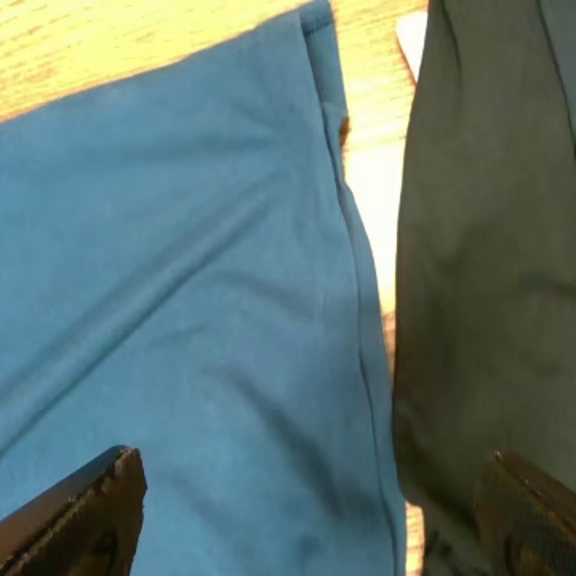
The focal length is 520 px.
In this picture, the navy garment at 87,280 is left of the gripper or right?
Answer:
Left
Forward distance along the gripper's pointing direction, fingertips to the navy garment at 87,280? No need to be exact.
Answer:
7 in
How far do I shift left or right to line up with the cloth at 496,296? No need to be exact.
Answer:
4 in right
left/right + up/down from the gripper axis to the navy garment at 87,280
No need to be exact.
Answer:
5 in left, 2 in down
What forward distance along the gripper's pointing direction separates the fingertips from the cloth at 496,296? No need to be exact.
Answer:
6 in
